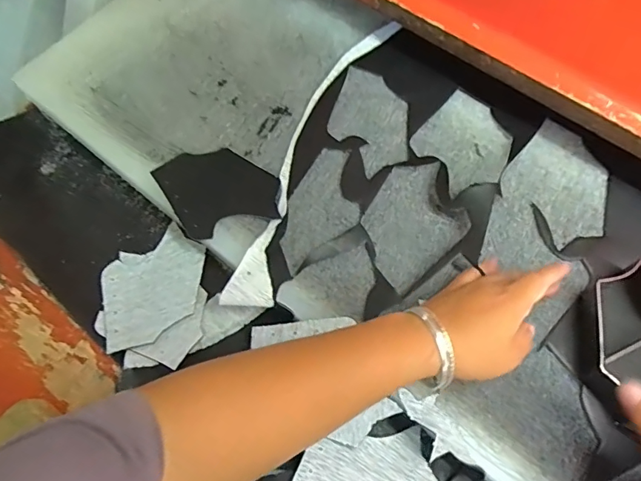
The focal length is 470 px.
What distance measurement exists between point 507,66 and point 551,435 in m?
0.347

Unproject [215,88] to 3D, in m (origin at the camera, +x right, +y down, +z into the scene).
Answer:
(-0.121, -0.175, 0.537)

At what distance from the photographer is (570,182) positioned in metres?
0.483

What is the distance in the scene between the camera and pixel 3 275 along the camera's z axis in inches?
18.36

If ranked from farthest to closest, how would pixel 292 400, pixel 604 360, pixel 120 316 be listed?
pixel 120 316 → pixel 604 360 → pixel 292 400

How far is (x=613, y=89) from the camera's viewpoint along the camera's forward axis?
0.432 metres

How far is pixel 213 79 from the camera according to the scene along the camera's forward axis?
0.544 m

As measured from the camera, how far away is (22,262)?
471 mm

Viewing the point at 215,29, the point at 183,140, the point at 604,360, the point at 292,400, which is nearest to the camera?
the point at 292,400

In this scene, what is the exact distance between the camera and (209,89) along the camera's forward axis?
1.759 ft

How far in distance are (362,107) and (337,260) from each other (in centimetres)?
18.7

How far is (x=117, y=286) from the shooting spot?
0.474m

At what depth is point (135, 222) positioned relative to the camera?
51.2 cm

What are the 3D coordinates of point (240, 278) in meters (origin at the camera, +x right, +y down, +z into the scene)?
(-0.076, 0.036, 0.446)

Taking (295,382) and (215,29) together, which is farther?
(215,29)

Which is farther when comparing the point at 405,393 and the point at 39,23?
the point at 39,23

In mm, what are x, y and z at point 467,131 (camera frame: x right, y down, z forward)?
(161, -120, 511)

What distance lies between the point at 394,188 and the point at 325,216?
0.079 meters

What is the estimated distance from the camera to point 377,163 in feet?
1.629

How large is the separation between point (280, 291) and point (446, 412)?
180 mm

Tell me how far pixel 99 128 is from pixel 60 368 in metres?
0.265

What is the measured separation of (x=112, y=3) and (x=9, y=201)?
0.294 m

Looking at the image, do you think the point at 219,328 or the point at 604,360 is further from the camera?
the point at 219,328
